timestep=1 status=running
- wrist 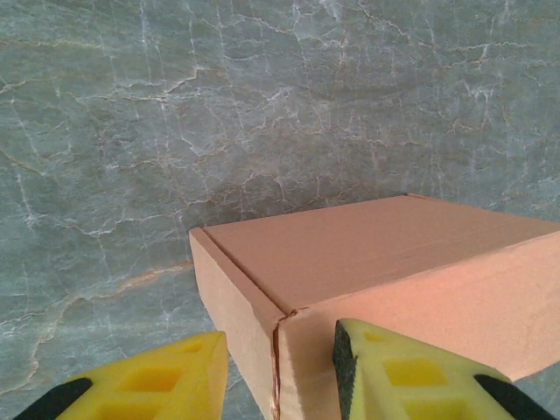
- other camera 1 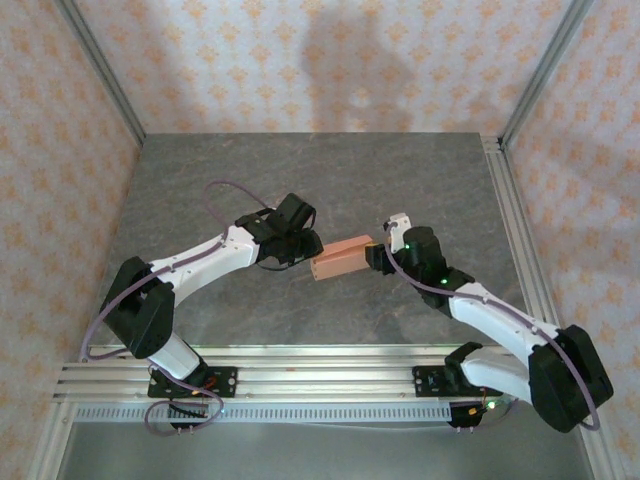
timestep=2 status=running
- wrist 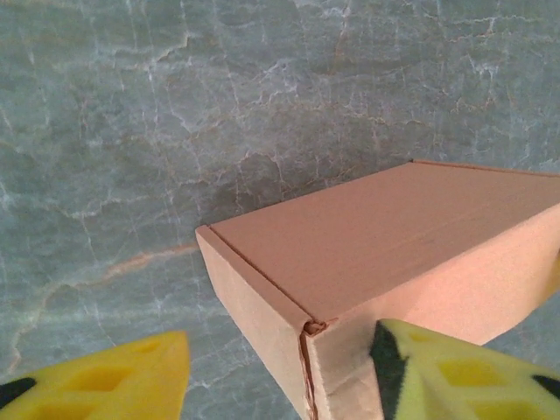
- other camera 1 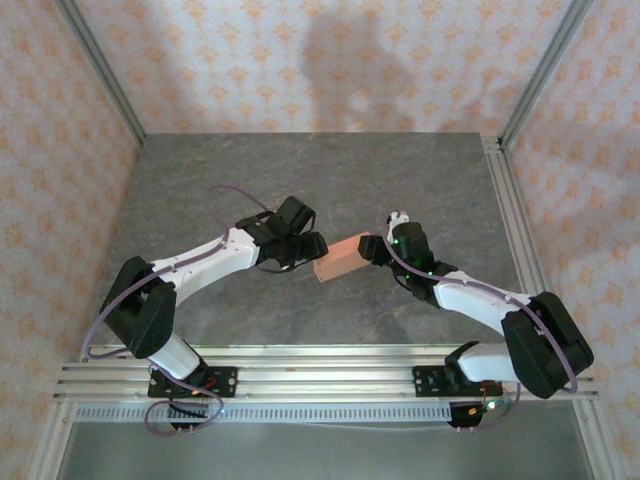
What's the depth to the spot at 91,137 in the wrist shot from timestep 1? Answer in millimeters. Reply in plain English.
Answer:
The range from the camera to the spot at 91,137 in the wrist shot from timestep 1 is 152 mm.
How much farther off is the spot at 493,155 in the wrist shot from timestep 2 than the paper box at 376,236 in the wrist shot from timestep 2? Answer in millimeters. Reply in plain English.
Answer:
The depth of the spot at 493,155 in the wrist shot from timestep 2 exceeds that of the paper box at 376,236 in the wrist shot from timestep 2 by 142 mm.
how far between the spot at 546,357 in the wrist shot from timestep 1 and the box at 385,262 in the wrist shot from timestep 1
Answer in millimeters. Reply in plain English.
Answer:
Measured in 3D, the distance from the spot at 546,357 in the wrist shot from timestep 1 to the box at 385,262 in the wrist shot from timestep 1 is 96 mm.
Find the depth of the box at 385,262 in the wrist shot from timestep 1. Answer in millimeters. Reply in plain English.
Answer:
The photo places the box at 385,262 in the wrist shot from timestep 1 at a depth of 119 mm.
